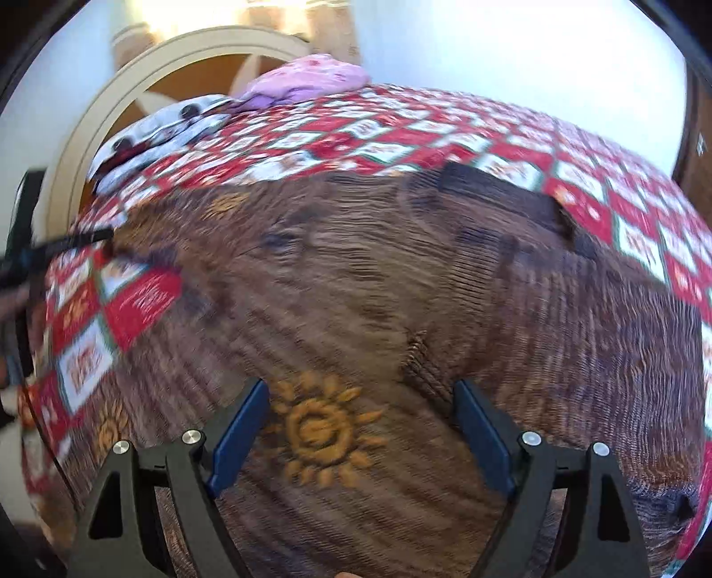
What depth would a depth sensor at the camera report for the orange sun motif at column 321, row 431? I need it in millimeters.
That's 105 mm.
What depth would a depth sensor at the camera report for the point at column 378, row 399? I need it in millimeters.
That's 112 mm.
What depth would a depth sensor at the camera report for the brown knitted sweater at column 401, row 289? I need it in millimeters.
That's 145 mm.
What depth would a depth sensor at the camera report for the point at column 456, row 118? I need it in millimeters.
That's 473 mm.
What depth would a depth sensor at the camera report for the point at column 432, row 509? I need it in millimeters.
That's 78 mm.
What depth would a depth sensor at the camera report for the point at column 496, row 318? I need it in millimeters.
That's 123 mm.
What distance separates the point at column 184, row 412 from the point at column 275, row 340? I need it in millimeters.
Around 67 mm, point to point.
